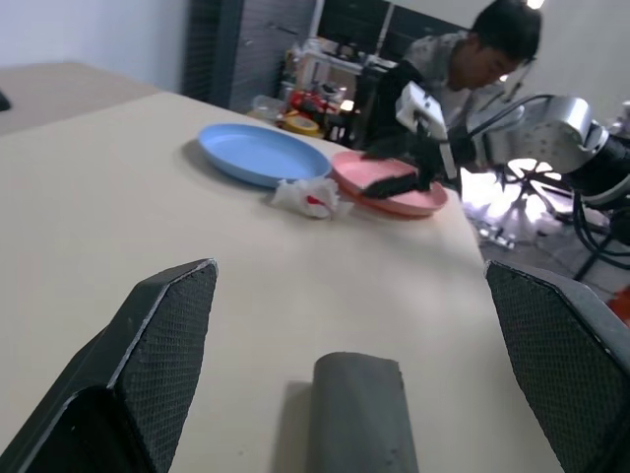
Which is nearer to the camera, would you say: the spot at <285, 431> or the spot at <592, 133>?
the spot at <285, 431>

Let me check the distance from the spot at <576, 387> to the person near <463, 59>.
1.25 m

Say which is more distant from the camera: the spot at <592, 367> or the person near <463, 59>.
the person near <463, 59>

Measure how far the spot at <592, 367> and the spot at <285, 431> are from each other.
0.20 m

